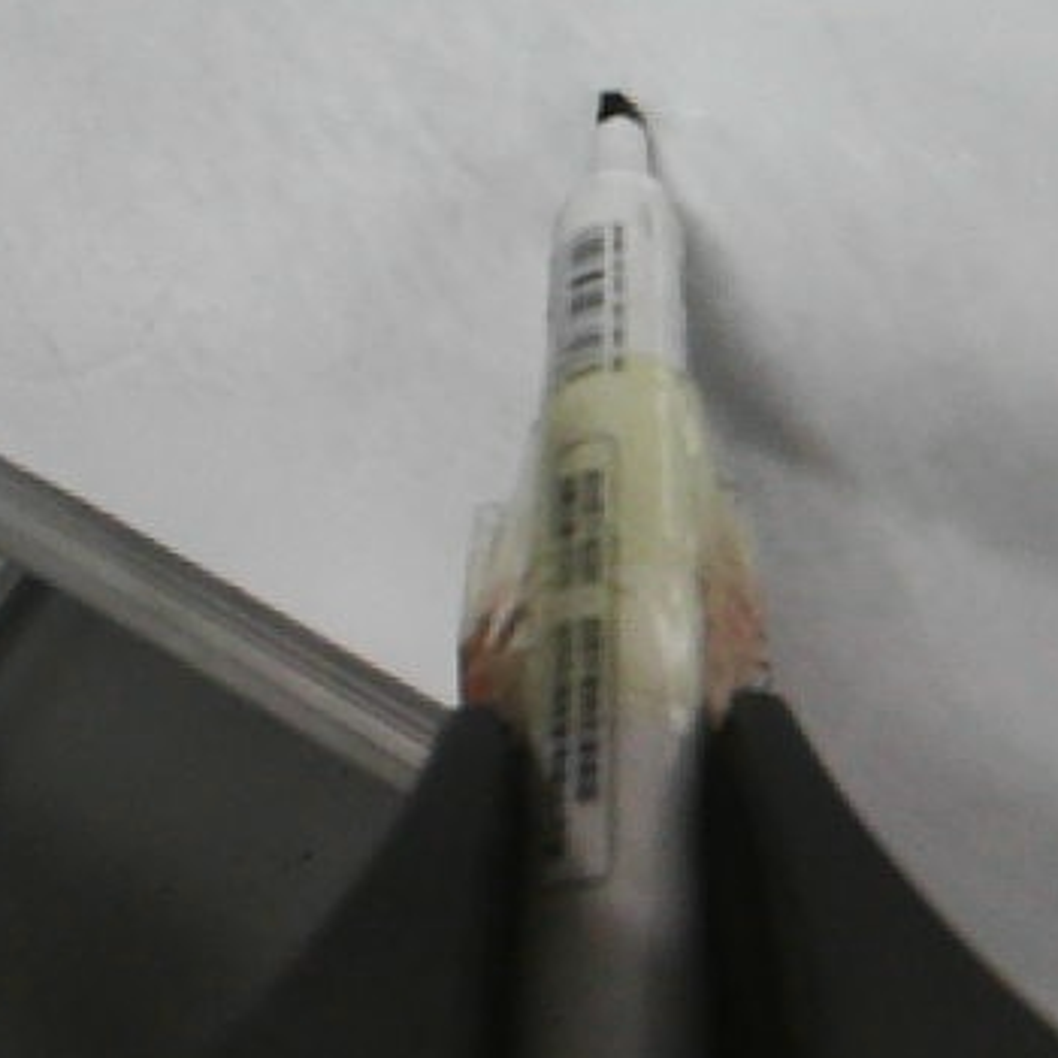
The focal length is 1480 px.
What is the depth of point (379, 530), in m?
0.234
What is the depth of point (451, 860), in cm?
9.0
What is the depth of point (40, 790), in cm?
118.9
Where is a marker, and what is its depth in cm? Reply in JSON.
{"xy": [612, 618], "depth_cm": 11.5}
